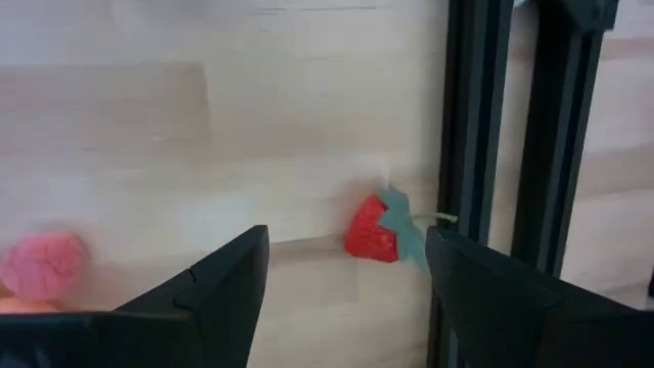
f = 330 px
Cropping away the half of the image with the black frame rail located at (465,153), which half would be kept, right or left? left
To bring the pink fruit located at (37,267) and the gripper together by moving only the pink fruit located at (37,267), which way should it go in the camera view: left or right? right
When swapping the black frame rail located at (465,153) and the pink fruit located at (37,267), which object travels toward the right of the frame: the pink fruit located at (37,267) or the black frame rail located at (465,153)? the pink fruit
